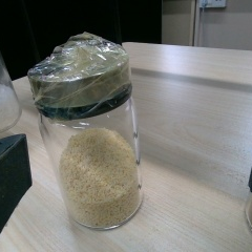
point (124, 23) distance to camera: 120.6 centimeters.
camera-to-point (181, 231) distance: 15.3 centimeters.
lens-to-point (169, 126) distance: 26.3 centimeters.
